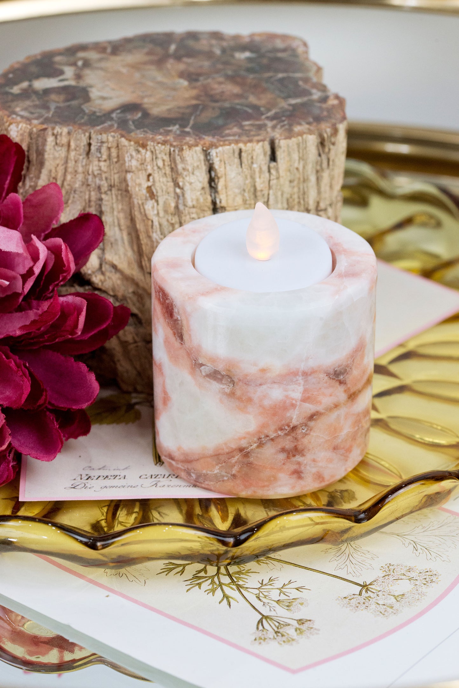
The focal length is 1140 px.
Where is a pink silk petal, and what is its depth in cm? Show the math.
Location: (63, 378)
Opposite edges: (21, 351), (93, 400)
Apparent span = √((93 − 21)² + (400 − 351)²) = 87 px
Real span ≈ 2.5 cm
Depth = focal length × real span / apparent span = 1140 × 2.5 / 87 = 32.8 cm
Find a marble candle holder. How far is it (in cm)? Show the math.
Location: (263, 369)
Opposite edges: (255, 495), (276, 210)
Apparent span = √((276 − 255)² + (495 − 210)²) = 286 px
Real span ≈ 7.8 cm
Depth = focal length × real span / apparent span = 1140 × 7.8 / 286 = 31.1 cm
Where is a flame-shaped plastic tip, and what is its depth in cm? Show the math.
Location: (262, 234)
Opposite edges: (261, 203), (262, 259)
Apparent span = √((262 − 261)² + (259 − 203)²) = 56 px
Real span ≈ 1.5 cm
Depth = focal length × real span / apparent span = 1140 × 1.5 / 56 = 30.5 cm
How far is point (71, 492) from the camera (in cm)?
33.4
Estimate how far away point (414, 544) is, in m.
0.326
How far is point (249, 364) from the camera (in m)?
0.303
